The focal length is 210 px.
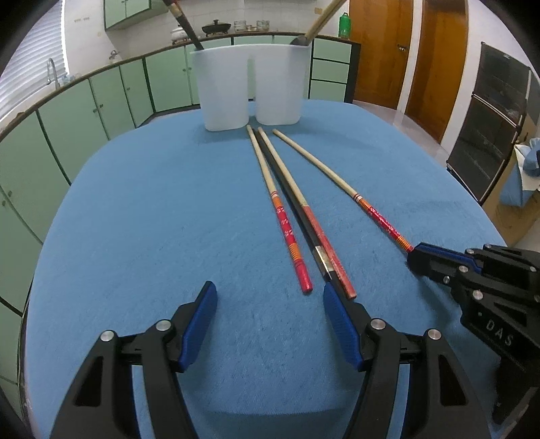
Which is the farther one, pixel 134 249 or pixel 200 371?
pixel 134 249

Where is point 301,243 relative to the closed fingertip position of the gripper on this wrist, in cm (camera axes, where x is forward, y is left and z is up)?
(1.3, -2.2, 2.5)

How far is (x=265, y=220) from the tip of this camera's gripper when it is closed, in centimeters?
4.9

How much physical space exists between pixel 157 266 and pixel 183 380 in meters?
0.08

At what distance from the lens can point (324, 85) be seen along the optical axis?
1589 mm

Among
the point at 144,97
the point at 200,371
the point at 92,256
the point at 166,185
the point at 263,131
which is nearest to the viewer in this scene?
the point at 200,371

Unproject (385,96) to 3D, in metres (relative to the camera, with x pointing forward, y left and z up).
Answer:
(1.988, -1.518, 1.748)

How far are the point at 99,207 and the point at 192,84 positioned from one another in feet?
6.79

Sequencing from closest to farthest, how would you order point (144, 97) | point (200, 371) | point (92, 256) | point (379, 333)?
point (379, 333) < point (200, 371) < point (92, 256) < point (144, 97)

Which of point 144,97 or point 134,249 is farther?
point 144,97

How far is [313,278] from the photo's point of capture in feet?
0.41

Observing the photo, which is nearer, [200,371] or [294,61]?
[200,371]

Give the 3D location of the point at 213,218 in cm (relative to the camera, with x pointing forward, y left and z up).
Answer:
(15.8, 4.4, 0.9)

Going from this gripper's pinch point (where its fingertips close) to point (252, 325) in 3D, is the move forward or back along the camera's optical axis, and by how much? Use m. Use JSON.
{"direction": "back", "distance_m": 0.022}

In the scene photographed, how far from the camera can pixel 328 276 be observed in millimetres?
123

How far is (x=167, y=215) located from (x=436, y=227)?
248mm

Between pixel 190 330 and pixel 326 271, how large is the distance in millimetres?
86

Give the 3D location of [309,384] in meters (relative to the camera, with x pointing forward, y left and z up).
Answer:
(0.085, -0.021, -0.082)

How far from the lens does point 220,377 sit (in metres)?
0.09

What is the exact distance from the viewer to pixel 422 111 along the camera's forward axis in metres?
1.77

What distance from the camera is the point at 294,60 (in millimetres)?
192

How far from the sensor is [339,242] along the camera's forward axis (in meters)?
0.14

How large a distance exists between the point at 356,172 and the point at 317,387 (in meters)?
0.20

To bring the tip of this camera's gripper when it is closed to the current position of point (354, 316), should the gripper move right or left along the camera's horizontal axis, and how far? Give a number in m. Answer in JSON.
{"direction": "right", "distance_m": 0.037}

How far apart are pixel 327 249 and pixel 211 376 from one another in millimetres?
107

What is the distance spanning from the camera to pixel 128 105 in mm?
1254

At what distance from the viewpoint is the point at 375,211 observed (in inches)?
6.14
